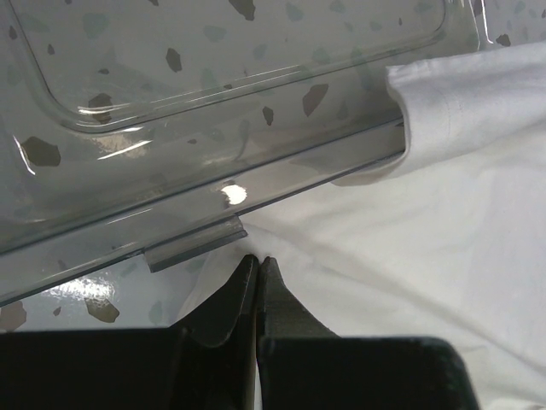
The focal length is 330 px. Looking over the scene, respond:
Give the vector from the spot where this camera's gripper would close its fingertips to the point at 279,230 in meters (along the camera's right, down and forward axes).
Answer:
(0.009, -0.010, 0.073)

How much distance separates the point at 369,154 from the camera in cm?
13.9

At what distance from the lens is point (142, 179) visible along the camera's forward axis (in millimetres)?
193

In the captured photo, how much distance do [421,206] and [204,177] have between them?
0.561ft

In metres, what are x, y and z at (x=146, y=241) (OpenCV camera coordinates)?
(-0.044, 0.011, 0.109)

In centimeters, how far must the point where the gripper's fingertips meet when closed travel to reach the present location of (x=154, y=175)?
9.1

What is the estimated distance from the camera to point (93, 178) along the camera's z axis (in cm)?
18.4

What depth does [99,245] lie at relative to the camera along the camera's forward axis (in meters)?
0.108

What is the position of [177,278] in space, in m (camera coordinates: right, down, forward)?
(-0.061, 0.043, 0.202)

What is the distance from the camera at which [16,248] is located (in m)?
0.105

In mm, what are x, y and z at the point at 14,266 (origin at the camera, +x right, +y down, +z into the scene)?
(-82, 18, 102)

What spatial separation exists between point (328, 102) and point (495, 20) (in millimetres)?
181

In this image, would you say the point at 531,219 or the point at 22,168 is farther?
the point at 531,219

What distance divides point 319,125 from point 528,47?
12.6cm

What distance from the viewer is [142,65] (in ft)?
0.622

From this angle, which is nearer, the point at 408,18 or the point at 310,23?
the point at 310,23

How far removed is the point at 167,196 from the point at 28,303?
0.405 ft

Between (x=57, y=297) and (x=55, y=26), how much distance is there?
0.478 ft

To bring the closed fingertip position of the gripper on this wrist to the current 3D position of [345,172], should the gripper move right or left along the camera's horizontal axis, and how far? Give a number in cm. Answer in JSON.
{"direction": "right", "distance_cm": 3.5}

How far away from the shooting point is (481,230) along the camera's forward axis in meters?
0.287

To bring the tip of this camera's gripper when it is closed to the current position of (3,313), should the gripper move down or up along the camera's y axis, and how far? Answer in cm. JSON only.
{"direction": "down", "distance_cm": 3.1}

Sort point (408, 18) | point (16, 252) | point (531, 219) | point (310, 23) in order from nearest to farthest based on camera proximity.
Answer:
1. point (16, 252)
2. point (310, 23)
3. point (408, 18)
4. point (531, 219)

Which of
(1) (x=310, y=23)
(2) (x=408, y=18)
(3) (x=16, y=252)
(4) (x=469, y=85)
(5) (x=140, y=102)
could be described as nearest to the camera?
(3) (x=16, y=252)

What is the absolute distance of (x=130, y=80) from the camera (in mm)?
188

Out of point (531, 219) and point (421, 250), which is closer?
point (421, 250)

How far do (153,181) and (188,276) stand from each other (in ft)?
0.200

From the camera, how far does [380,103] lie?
0.245 metres
